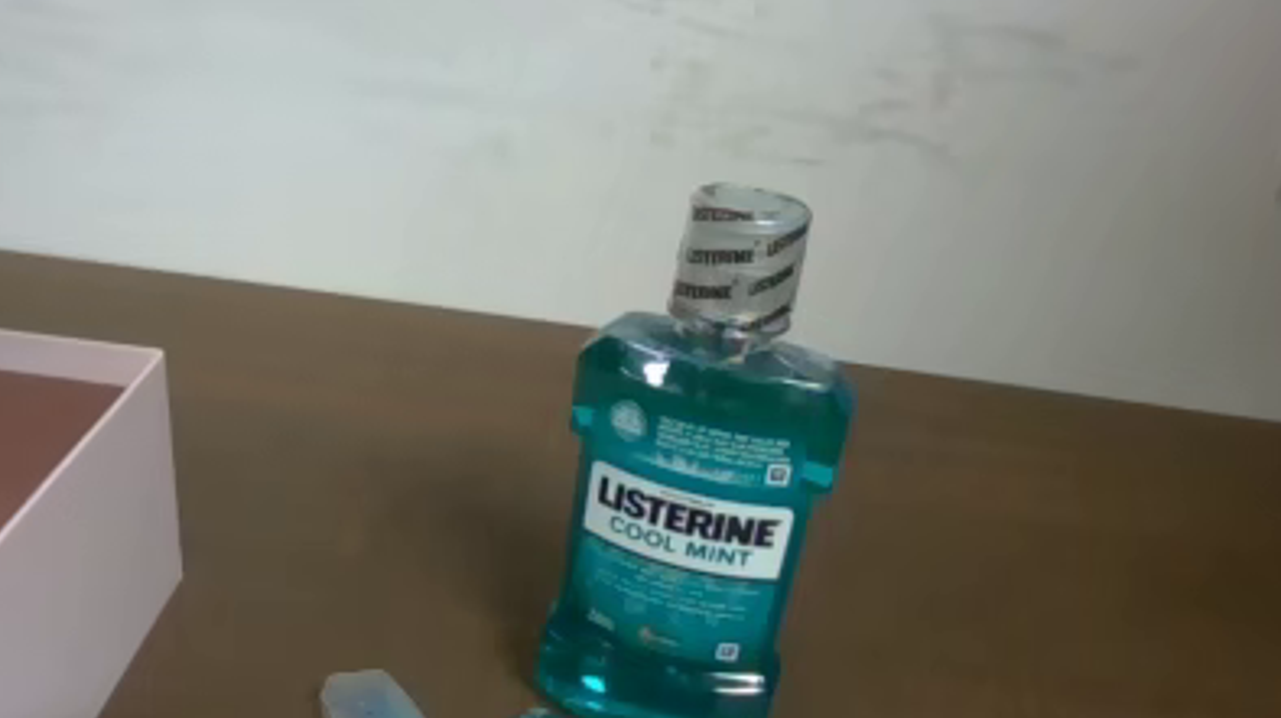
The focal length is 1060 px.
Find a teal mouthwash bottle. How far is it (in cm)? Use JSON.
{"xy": [716, 407], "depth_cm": 27.7}
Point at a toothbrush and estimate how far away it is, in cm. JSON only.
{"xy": [369, 709], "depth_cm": 32.1}
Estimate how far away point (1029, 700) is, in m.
0.38
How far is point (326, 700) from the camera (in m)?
0.33
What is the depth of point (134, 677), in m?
0.34
